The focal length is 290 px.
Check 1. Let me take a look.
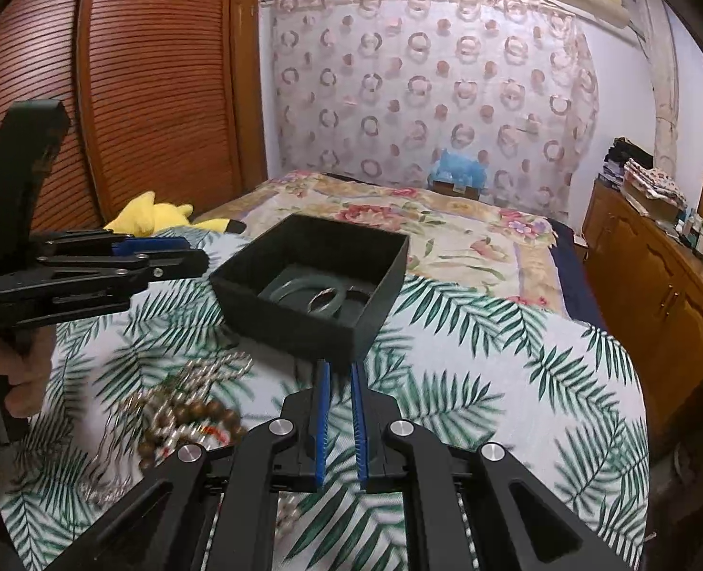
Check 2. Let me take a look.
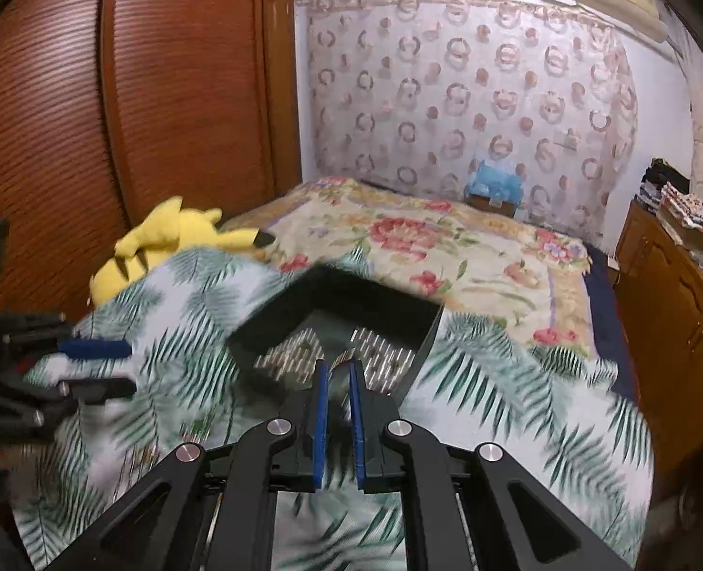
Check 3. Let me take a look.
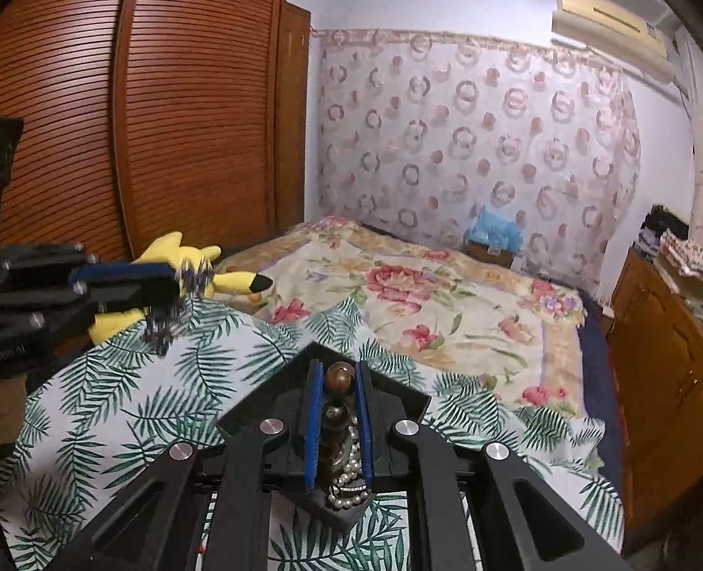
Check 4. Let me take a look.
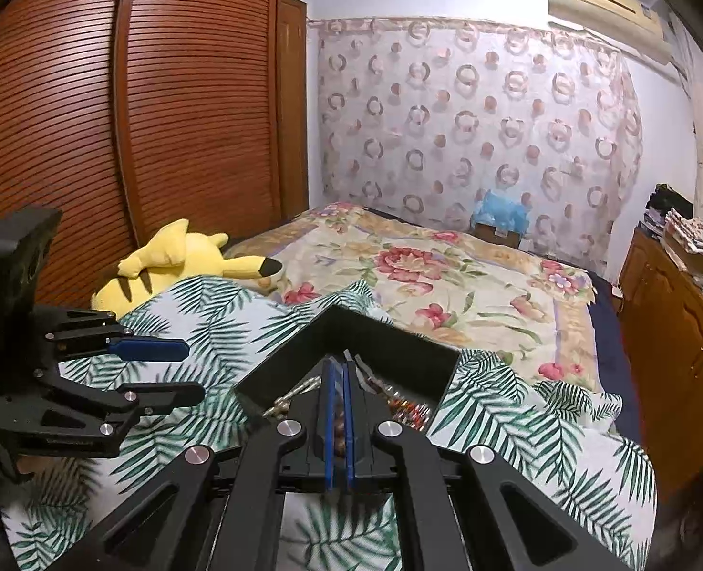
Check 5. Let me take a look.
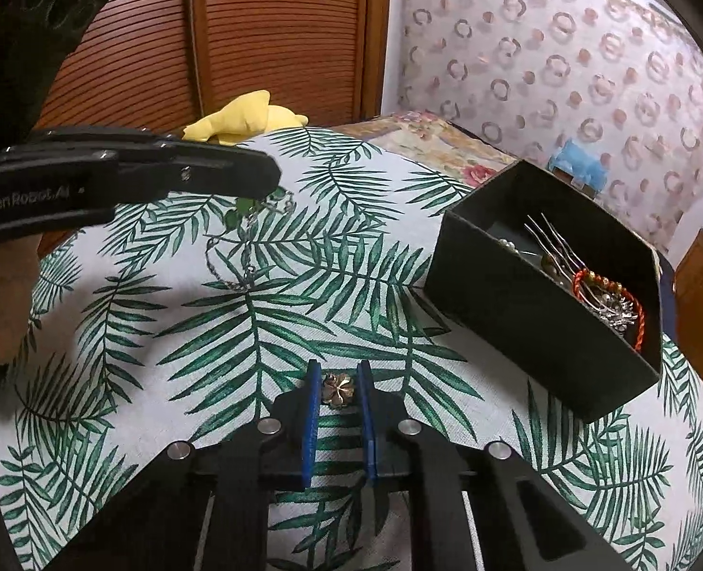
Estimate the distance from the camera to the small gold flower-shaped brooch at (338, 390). Approximately 121mm.
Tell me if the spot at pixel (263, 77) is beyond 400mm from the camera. Yes
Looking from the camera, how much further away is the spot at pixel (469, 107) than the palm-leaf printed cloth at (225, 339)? About 1493mm.
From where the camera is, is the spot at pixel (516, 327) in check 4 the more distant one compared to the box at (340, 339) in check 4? Yes
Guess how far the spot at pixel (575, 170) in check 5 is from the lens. Roughly 1284mm.
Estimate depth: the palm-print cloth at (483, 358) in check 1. 220mm or so.
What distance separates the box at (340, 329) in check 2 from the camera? Somewhere near 287mm.
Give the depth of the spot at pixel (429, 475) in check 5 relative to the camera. It's about 57mm away.
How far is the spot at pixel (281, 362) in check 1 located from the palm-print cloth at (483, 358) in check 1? About 164mm apart.
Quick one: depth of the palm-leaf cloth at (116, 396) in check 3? It's 249mm away.
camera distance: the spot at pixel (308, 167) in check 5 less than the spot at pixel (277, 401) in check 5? No
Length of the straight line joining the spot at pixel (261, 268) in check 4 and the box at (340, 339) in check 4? About 548mm, straight-line.
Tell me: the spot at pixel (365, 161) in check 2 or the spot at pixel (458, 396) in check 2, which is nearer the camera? The nearer one is the spot at pixel (458, 396) in check 2.
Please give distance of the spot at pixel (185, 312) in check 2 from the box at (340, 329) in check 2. Approximately 191mm.
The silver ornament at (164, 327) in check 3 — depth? Roughly 127mm.
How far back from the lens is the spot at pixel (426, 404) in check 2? Around 221mm.
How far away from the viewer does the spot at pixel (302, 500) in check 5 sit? About 92mm from the camera.
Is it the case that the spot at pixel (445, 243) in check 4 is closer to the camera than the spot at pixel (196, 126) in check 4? No
